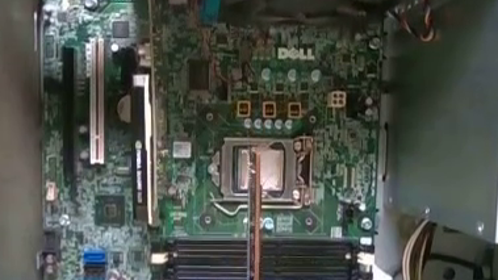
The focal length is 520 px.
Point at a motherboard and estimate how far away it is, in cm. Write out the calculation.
Position in the image: (167, 230)
Endpoints: (44, 158), (376, 160)
Size in pixels = √((376 − 44)² + (160 − 158)²) = 332 px
True size ≈ 24.2 cm
Depth = focal length × true size ÷ size in pixels = 520 × 24.2 ÷ 332 = 37.9 cm
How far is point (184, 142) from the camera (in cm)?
37.7
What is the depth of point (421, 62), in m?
0.331
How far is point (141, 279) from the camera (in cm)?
38.6
